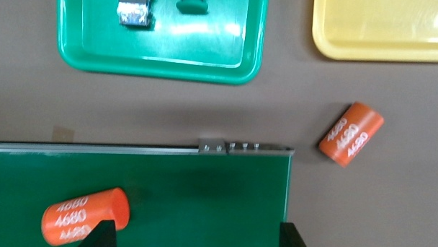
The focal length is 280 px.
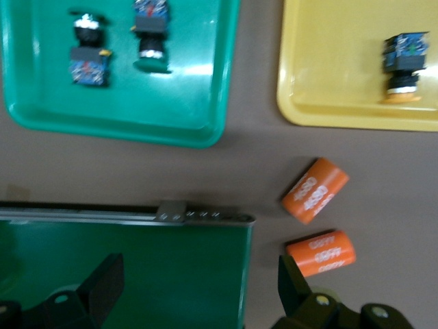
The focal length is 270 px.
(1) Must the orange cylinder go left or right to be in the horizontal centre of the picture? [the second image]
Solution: Left
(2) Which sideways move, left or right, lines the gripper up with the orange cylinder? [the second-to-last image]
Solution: Left
